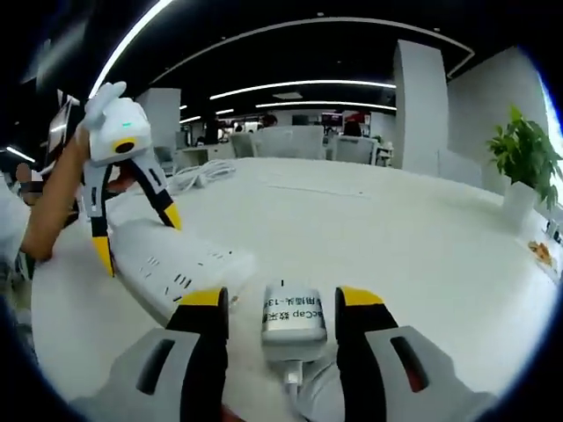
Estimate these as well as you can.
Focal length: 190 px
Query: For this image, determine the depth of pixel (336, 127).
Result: Somewhere near 4.57 m.
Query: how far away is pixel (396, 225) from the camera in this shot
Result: Roughly 0.25 m from the viewpoint.
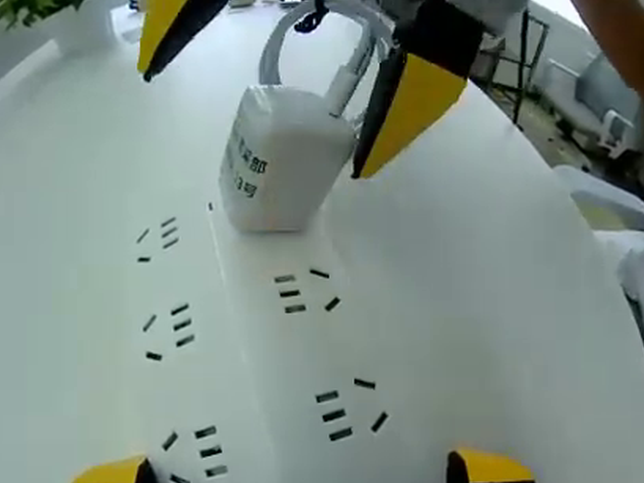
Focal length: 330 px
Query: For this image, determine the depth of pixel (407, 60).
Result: Somewhere near 0.09 m.
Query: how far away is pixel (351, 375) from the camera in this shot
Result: Roughly 0.10 m from the viewpoint.
